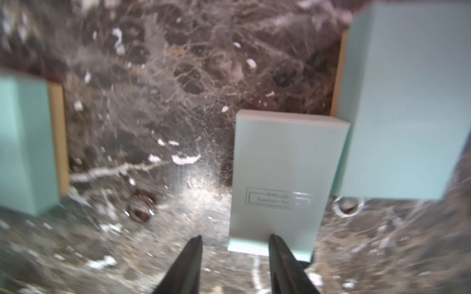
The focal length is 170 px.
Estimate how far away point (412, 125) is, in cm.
7.2
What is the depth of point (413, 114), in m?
0.071
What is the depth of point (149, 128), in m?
0.113
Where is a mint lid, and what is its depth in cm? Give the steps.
Location: (288, 165)
Edge pixels: (233, 176), (330, 191)
Span in the image = √((330 − 233)² + (191 − 176)²) = 98 px
Physical span ≈ 4.9 cm
Depth = focal length × physical span / span in the image = 170 × 4.9 / 98 = 8.5 cm
